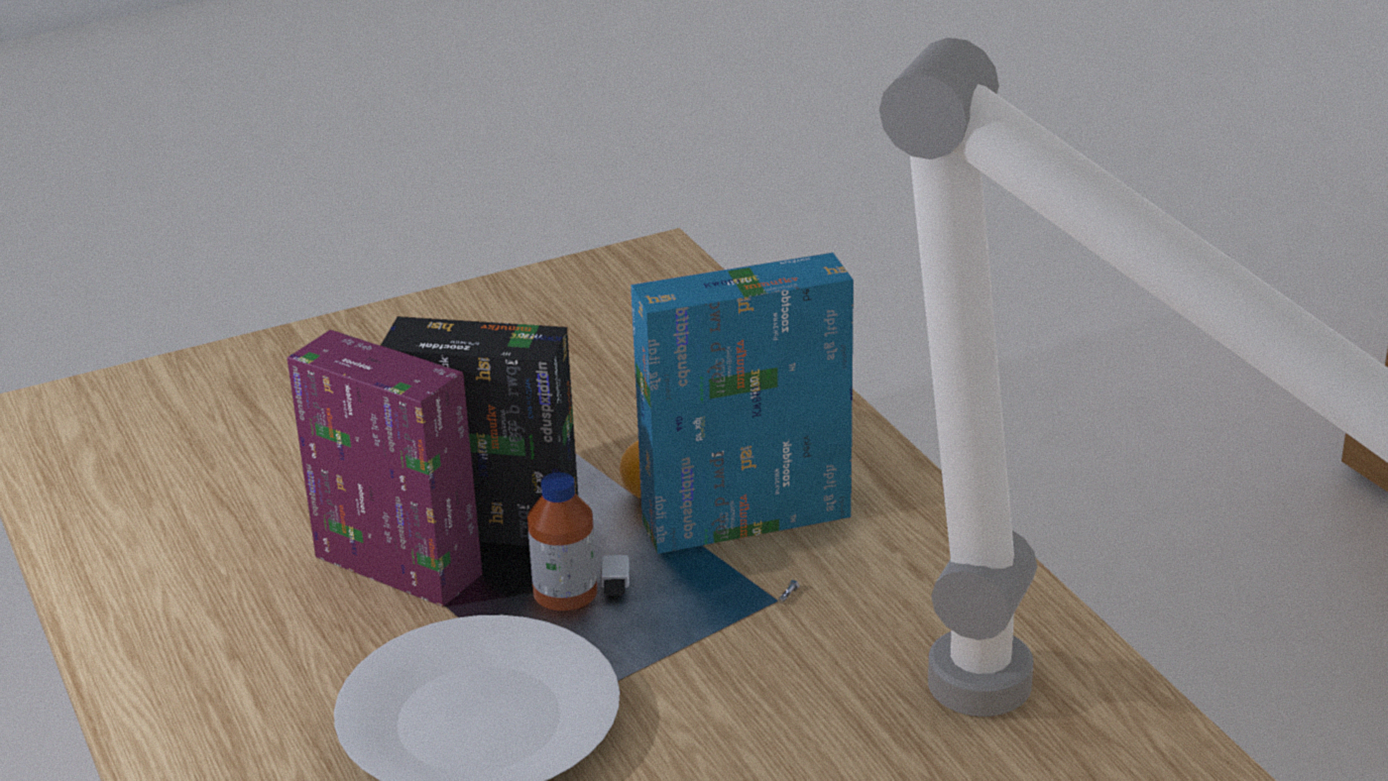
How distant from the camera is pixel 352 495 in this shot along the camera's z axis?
2.055 metres

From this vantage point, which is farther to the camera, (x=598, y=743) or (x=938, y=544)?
(x=938, y=544)

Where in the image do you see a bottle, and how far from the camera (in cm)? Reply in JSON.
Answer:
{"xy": [562, 546], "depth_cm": 201.0}

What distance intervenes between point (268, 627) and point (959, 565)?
64.9 centimetres

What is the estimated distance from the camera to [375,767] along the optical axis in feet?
6.027

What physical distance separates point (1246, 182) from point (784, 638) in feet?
8.253

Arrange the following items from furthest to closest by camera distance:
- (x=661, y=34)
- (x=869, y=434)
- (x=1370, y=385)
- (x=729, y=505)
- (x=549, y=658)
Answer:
(x=661, y=34) → (x=869, y=434) → (x=729, y=505) → (x=549, y=658) → (x=1370, y=385)

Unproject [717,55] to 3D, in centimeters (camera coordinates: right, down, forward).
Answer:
(5.1, -73.7, 485.0)

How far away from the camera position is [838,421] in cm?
210.2

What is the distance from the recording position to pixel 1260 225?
408.3cm

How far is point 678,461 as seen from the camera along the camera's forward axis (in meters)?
2.073

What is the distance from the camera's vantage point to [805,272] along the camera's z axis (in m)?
2.040

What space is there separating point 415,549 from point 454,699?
0.553 ft

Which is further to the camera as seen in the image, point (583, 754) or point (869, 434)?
point (869, 434)

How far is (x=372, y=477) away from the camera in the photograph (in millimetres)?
2026

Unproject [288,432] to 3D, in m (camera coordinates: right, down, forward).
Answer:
(-0.429, 0.044, 2.331)

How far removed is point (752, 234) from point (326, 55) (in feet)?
4.280

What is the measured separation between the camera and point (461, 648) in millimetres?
1985

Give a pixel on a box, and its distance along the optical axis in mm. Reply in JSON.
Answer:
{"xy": [387, 465], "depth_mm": 2007}
